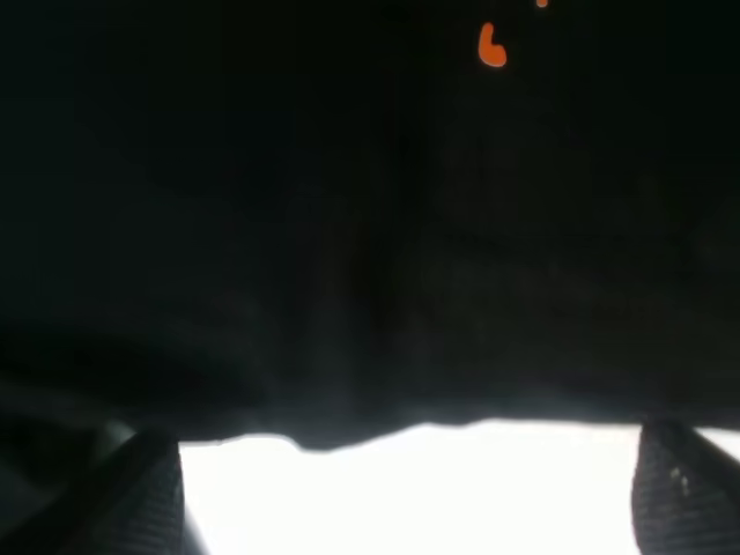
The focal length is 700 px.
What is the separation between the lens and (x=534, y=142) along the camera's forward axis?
0.493 ft

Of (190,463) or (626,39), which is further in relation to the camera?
(190,463)

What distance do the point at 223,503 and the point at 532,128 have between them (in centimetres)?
12.8

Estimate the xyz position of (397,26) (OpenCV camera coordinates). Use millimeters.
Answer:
(6, -50, 143)

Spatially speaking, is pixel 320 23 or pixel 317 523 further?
pixel 317 523

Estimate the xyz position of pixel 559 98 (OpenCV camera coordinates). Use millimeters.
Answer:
(39, -36, 146)

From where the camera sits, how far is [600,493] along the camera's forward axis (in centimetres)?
18.5

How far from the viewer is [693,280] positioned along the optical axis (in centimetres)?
16.0

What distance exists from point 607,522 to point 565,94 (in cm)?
11.4

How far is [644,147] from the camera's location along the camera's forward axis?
149 mm

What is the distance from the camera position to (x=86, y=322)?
17.0 centimetres

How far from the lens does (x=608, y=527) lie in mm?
189

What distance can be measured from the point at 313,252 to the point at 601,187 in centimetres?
6.5

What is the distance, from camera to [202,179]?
6.18 inches

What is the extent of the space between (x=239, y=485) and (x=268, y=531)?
18mm

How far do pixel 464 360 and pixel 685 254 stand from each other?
0.181ft

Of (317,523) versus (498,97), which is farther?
(317,523)

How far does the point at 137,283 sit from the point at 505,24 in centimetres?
10.1

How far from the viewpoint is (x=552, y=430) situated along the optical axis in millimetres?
178

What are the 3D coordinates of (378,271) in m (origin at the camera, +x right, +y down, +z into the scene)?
(0.002, -0.001, 0.164)

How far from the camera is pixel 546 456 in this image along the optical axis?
182 mm
